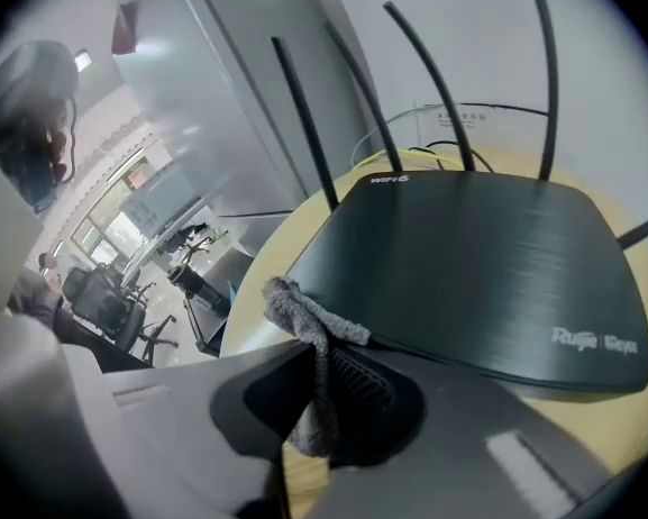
**What depth does the camera see the point at (264, 135) at?**
That's 253 millimeters.

**Give the pixel coordinates of the router.**
(474, 271)

**Give a pixel on the grey cloth, and its distance along the optical axis in mm.**
(313, 334), 101 millimeters

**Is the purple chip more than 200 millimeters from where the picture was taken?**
I can't spot any purple chip.

